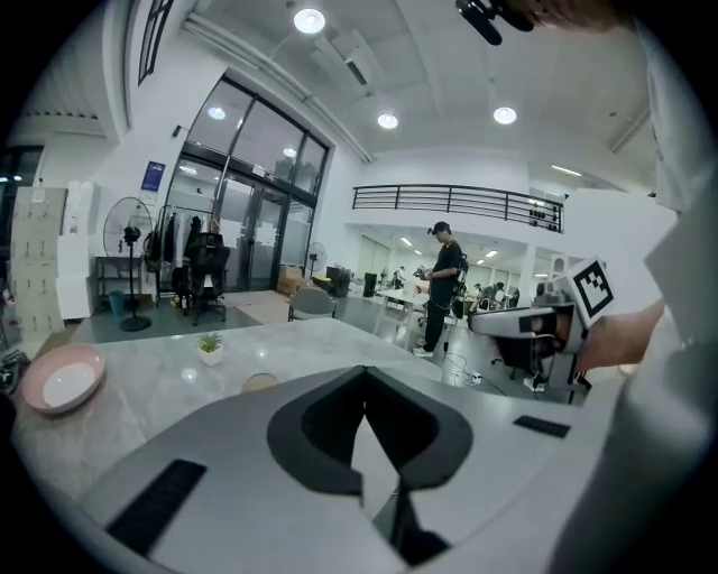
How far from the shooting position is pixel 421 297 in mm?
2363

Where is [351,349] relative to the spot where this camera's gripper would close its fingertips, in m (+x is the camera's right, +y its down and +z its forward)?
(-0.051, 0.197, 0.530)

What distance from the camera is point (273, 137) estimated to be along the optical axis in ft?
9.886

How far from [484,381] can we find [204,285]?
357.2 cm

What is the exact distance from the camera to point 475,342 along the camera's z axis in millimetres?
2848

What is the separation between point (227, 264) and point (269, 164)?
2.532 m

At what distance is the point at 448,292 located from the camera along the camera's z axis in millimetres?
2042

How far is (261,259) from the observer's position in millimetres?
3693

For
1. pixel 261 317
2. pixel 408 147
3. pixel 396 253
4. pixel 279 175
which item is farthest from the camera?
pixel 396 253

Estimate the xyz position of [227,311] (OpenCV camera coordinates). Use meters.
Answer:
(-2.155, 0.405, 2.263)

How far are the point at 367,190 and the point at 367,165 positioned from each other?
3.526 feet

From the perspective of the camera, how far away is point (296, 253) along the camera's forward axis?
15.098 ft

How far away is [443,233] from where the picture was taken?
2.016m

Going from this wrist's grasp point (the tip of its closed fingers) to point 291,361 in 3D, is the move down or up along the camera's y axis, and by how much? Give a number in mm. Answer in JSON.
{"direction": "down", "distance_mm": 182}

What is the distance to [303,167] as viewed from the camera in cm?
408.1

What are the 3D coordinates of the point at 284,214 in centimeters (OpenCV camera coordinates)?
(-200.0, -182.3, 392.5)

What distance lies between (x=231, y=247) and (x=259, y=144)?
8.045 feet

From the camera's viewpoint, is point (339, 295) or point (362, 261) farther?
point (362, 261)

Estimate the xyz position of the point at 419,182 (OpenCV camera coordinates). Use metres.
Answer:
(1.673, -3.086, 4.443)

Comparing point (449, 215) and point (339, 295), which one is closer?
point (449, 215)

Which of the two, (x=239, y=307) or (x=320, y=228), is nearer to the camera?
(x=239, y=307)

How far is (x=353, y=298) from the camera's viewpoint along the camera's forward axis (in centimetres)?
533.7

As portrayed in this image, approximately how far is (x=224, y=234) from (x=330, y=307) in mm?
3002

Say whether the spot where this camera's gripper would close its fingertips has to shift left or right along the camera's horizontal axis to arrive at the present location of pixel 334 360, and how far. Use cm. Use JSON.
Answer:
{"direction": "left", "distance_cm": 10.2}

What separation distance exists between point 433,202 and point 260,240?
4.629m

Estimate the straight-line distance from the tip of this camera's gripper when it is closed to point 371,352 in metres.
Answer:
0.575

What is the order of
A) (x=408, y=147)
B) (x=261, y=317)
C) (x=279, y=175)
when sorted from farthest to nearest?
1. (x=408, y=147)
2. (x=279, y=175)
3. (x=261, y=317)
